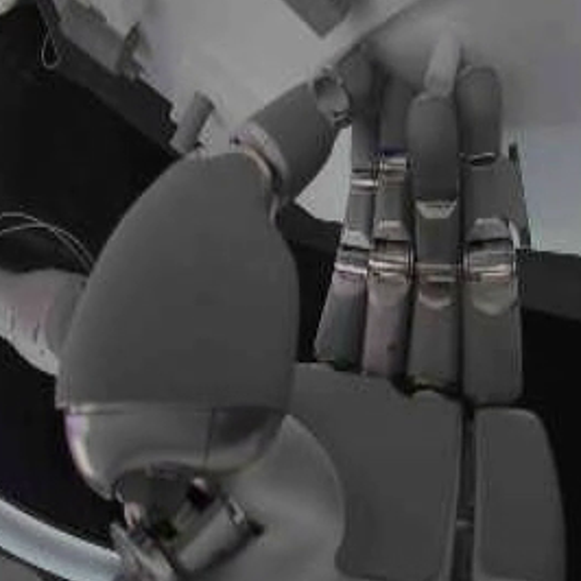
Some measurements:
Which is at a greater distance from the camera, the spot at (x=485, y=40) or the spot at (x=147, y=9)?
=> The spot at (x=147, y=9)
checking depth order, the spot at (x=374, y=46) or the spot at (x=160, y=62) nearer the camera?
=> The spot at (x=374, y=46)
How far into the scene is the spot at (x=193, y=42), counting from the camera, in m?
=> 0.145 m
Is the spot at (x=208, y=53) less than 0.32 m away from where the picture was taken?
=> Yep
